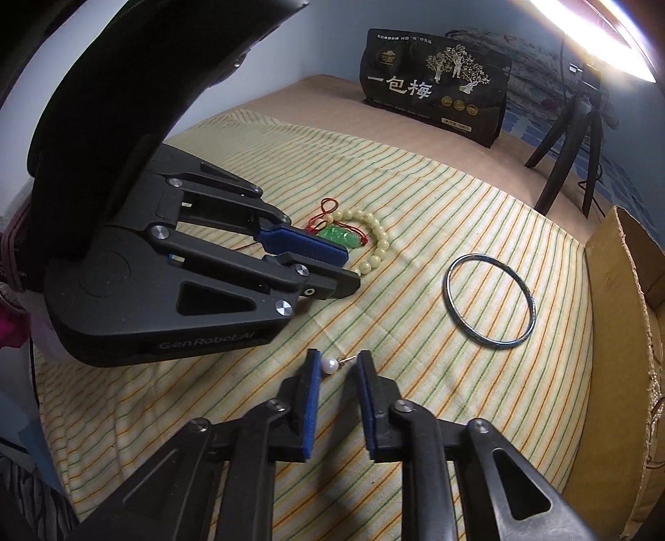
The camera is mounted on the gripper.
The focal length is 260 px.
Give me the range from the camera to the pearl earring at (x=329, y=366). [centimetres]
The depth is 12.1 centimetres.
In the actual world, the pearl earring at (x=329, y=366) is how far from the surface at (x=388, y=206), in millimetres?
Close to 132 millimetres.
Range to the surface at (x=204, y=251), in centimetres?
Depth: 7.9 centimetres.
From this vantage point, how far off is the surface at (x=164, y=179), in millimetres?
Close to 86 millimetres.
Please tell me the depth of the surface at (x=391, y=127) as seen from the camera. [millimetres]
294 millimetres, roughly.
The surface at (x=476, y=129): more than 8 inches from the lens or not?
yes
